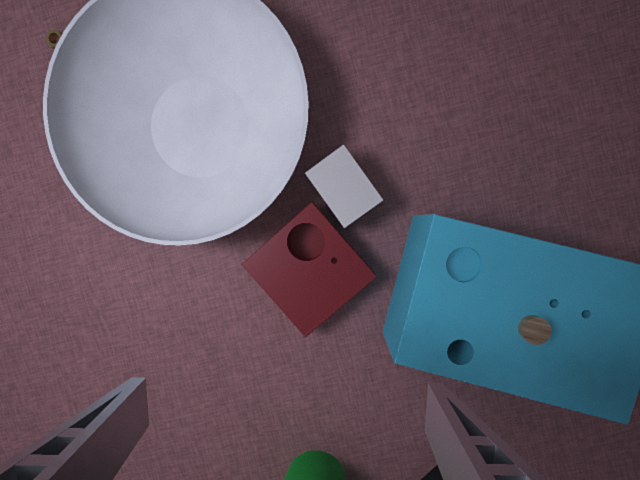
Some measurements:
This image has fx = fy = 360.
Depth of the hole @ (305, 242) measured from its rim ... 0.02m
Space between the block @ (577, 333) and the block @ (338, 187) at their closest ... 0.03m
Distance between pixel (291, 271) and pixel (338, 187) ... 0.07m
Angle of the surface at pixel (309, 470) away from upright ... 6°
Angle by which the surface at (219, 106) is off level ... 0°
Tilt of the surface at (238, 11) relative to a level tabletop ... 55°
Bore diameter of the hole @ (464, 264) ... 0.02m
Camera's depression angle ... 85°
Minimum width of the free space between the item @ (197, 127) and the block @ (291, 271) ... 0.02m
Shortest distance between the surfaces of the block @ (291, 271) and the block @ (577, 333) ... 0.02m
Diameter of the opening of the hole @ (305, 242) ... 0.03m
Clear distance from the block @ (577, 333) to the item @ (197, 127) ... 0.09m
